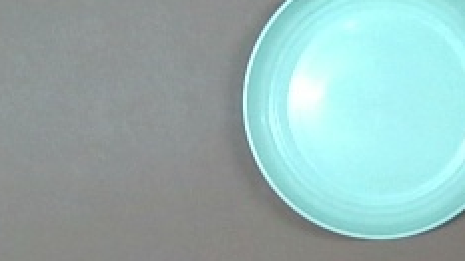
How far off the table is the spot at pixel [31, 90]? Approximately 0.0 cm.
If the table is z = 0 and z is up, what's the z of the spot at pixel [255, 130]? Approximately 2.2 cm.
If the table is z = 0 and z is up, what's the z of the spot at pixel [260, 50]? Approximately 2.2 cm.
